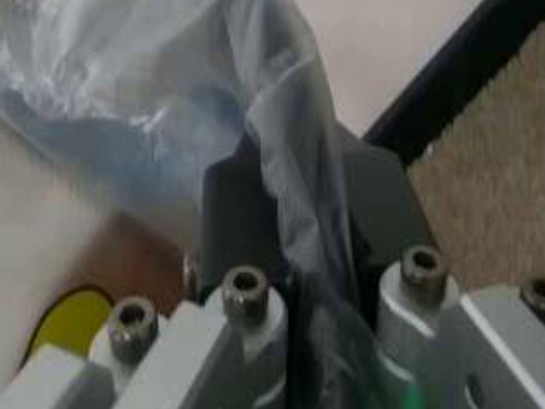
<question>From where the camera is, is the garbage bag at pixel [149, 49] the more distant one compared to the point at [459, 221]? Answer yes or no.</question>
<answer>no</answer>
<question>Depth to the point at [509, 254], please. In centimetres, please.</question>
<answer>42.0 cm</answer>
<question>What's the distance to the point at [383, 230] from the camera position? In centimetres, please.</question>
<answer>11.1 cm</answer>
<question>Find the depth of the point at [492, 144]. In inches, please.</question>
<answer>17.9 in</answer>
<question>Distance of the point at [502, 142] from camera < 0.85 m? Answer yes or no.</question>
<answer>yes</answer>
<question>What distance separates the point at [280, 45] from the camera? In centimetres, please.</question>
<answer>12.1 cm</answer>
